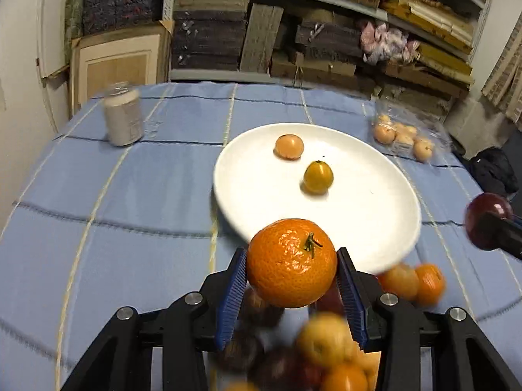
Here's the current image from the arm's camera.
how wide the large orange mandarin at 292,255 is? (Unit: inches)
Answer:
I'd estimate 1.6 in.
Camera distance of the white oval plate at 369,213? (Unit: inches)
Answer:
About 11.8 in.
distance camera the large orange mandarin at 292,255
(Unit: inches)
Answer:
I'd say 4.0 in.
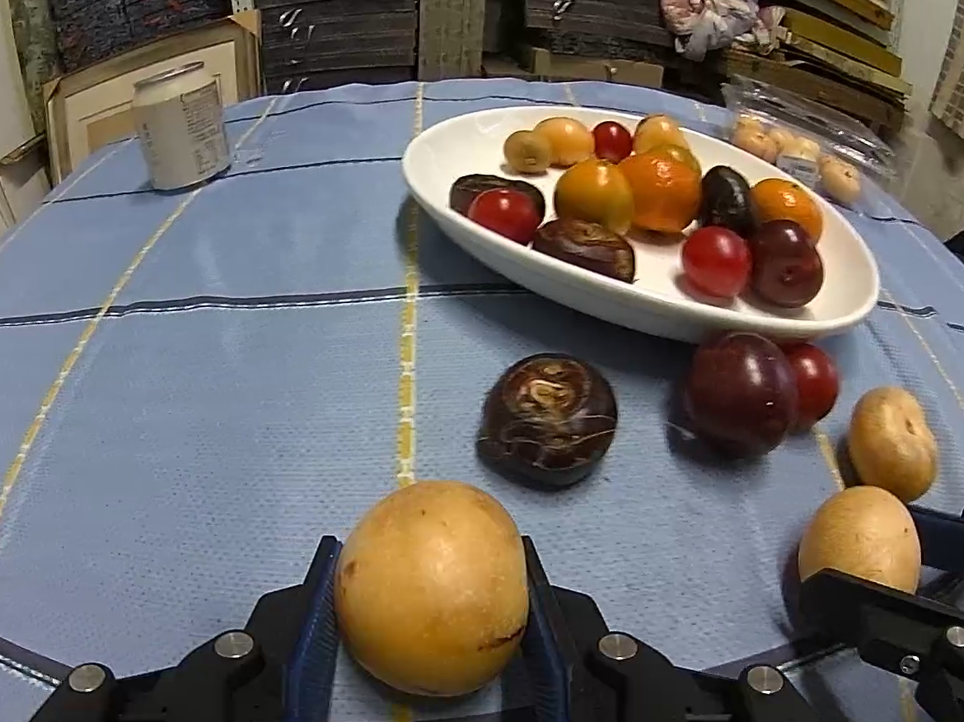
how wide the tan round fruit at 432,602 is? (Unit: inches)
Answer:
I'd estimate 1.5 in.
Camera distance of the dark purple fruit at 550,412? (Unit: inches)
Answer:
About 5.4 in.
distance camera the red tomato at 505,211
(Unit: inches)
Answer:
I'd say 7.3 in.
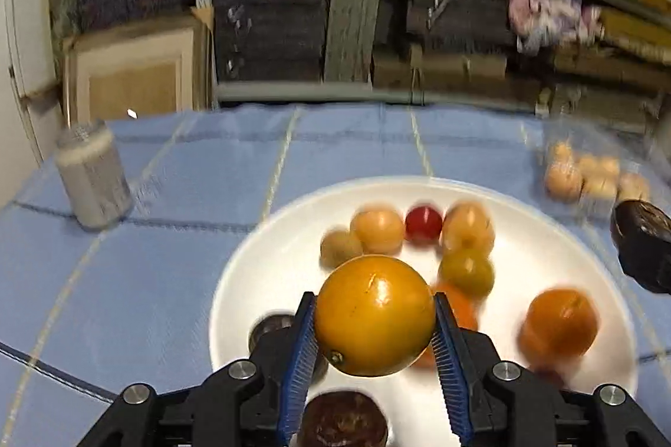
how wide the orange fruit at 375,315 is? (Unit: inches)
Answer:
I'd estimate 1.4 in.
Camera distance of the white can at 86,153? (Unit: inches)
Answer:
About 9.2 in.
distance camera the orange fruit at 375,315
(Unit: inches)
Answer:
I'd say 3.8 in.
